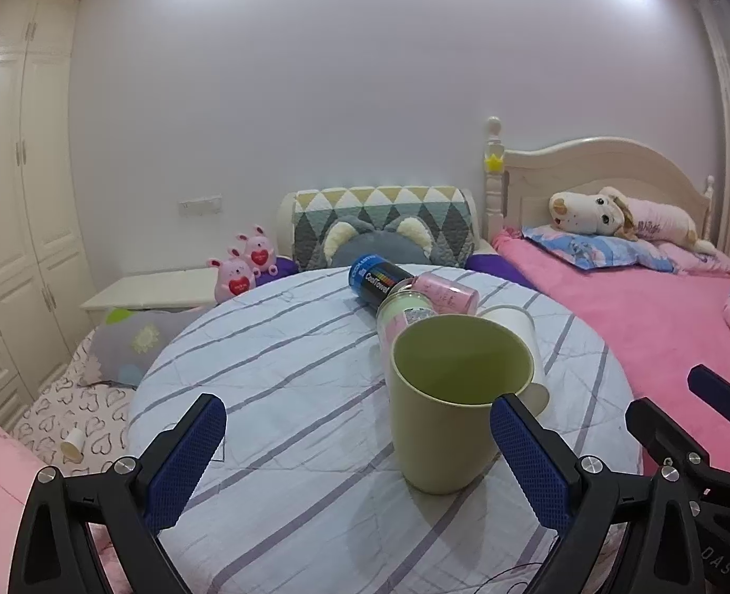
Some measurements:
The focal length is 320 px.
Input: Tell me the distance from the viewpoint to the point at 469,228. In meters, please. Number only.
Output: 1.123
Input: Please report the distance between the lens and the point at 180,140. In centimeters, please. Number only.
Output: 117.2
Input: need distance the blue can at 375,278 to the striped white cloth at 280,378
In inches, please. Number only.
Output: 6.7
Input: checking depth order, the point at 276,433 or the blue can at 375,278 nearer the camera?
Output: point at 276,433
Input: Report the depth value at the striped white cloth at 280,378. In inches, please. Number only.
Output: 11.8
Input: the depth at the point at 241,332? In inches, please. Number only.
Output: 15.2
